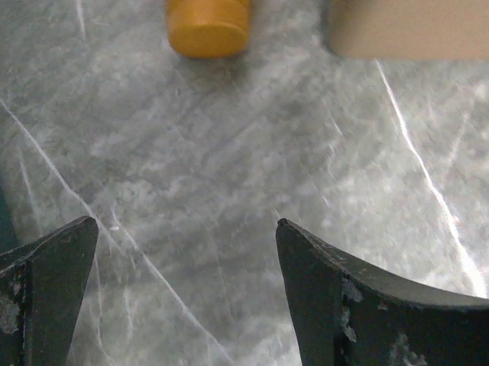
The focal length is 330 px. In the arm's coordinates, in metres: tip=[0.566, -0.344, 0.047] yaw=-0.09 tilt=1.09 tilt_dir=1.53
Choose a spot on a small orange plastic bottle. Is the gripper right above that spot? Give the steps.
Small orange plastic bottle: pixel (208, 23)
Going straight down, the gripper lands at: (191, 227)
Error right in the picture ≈ 0.011 m
Error up in the picture ≈ 0.089 m
Picture right, in the arm's axes = (cos(yaw), sin(yaw)) = (cos(-0.09), sin(-0.09)) = (0.996, -0.090)
Picture up, in the arm's axes = (-sin(yaw), cos(yaw)) = (0.090, 0.996)
Move = error right × picture right + error up × picture up = 0.011 × (0.996, -0.090) + 0.089 × (0.090, 0.996) = (0.019, 0.088) m
Target = tip + move = (0.566, -0.344) + (0.019, 0.088) = (0.585, -0.256) m
Distance to move = √(0.019² + 0.088²) = 0.090 m
Lined up (within 0.02 m)? 0.090 ≥ 0.02, so no
